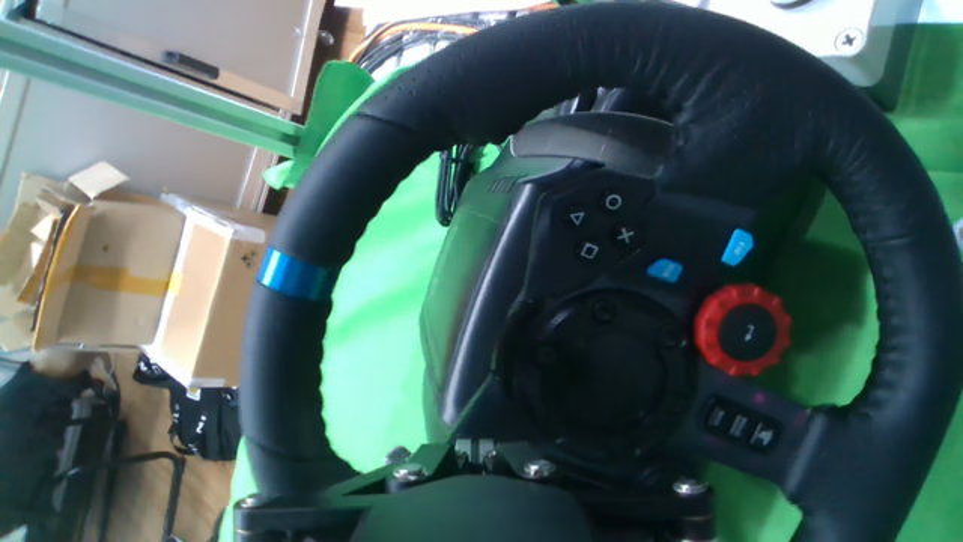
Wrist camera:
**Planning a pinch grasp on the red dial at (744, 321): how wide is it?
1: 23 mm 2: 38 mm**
2

